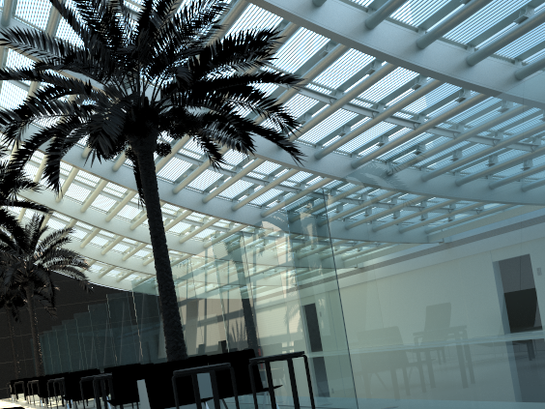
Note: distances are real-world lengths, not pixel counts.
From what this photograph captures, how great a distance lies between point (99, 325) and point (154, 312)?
5.68m

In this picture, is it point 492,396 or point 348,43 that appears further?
point 348,43

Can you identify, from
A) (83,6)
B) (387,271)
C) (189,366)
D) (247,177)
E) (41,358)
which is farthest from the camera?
(41,358)

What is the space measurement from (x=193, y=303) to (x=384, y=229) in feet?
22.7

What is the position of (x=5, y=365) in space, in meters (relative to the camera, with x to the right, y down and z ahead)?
(-13.15, 7.89, 40.01)

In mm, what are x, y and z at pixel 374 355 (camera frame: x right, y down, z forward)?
(1128, 1670, 9324)

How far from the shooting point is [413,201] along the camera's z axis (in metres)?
8.41

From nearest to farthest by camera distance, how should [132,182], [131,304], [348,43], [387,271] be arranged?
[387,271]
[348,43]
[131,304]
[132,182]

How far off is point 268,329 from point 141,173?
311 cm

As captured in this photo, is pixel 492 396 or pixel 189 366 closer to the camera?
pixel 492 396

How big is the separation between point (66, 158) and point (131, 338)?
6635mm

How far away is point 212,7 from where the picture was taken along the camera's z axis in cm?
1265

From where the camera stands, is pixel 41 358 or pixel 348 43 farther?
pixel 41 358

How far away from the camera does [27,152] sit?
1319cm

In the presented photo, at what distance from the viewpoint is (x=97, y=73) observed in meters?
12.1

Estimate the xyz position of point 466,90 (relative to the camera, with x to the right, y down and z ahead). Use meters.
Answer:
(3.61, -2.09, 16.66)

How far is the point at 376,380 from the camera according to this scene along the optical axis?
9330mm

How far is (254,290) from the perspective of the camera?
41.0 feet

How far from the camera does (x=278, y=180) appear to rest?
22.4 meters

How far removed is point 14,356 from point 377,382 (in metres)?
31.3

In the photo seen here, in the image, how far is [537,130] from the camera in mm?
6761

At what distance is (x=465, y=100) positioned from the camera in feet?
54.1

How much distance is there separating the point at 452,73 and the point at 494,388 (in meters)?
8.25
